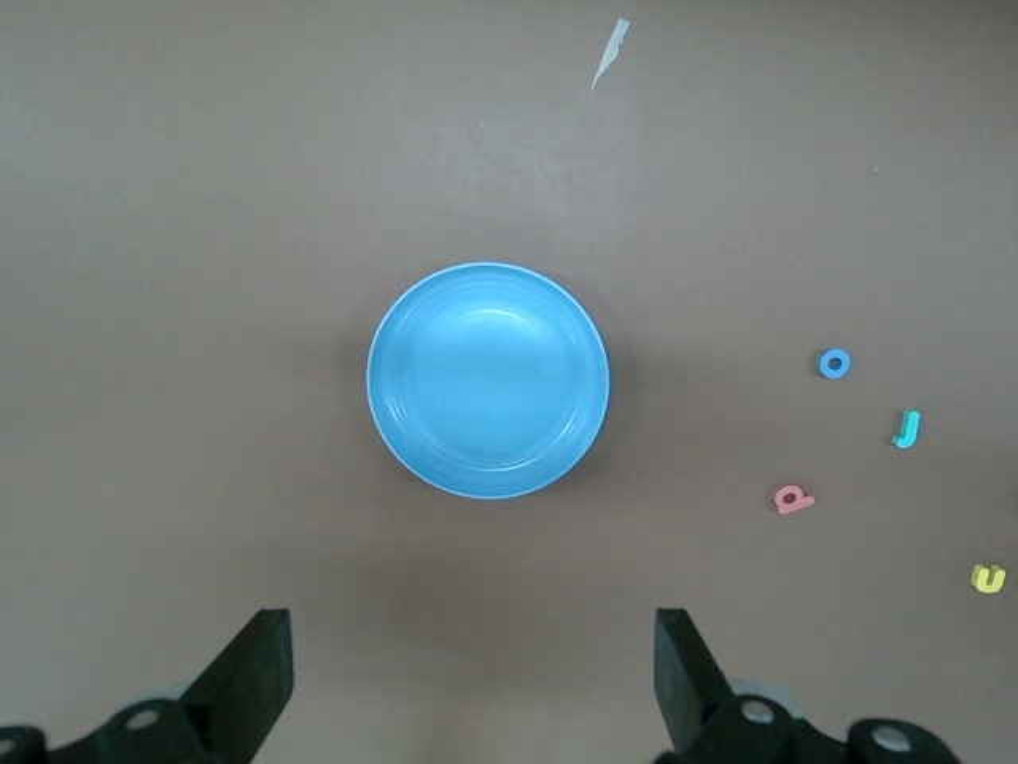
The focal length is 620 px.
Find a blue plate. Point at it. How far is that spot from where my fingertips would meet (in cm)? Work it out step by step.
Where the fingertips would meet: pixel (475, 622), depth ≈ 16.4 cm
Blue plate: pixel (485, 362), depth ≈ 51.8 cm
Forward = object depth − fingertip depth = 51.8 − 16.4 = 35.4 cm
Right of the fingertips ≈ -1.3 cm
Down from the fingertips ≈ -8.5 cm
Straight-line distance = √(forward² + right² + down²) = √(35.4² + (-1.3)² + (-8.5)²) = 36.4 cm
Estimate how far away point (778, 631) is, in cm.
57.5
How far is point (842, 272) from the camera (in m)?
0.499
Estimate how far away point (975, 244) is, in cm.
49.1
